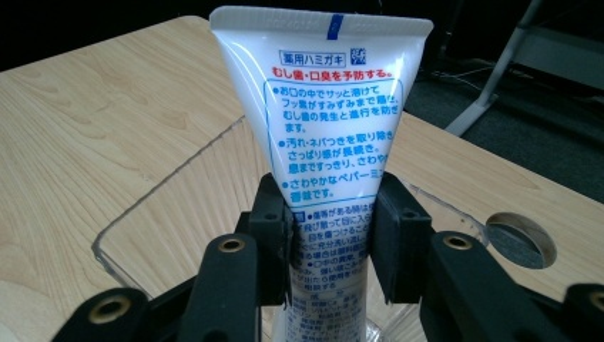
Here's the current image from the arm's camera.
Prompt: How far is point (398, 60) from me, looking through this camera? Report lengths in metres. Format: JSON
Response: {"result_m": 0.087}

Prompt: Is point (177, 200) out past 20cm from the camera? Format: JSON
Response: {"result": false}

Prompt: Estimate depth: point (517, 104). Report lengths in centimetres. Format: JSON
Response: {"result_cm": 161.2}

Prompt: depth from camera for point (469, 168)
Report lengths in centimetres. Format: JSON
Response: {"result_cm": 29.1}

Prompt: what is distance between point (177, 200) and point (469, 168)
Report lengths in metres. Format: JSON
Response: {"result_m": 0.263}

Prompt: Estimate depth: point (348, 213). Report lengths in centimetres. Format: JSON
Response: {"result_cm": 8.5}

